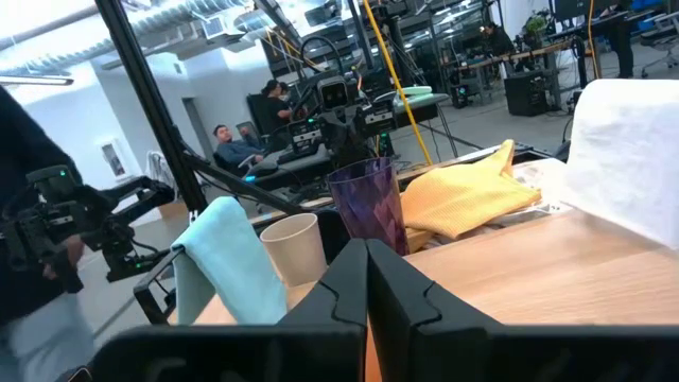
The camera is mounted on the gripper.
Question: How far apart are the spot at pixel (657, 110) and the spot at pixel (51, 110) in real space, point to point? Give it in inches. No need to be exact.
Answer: ~272 in

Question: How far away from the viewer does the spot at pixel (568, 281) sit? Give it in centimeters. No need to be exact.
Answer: ~30 cm

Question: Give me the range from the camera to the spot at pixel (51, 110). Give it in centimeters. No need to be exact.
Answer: ~525 cm

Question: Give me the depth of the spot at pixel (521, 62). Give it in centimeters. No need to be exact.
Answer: ~528 cm

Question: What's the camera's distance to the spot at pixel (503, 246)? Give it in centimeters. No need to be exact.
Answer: ~38 cm

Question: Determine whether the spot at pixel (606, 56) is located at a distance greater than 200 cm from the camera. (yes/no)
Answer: Yes

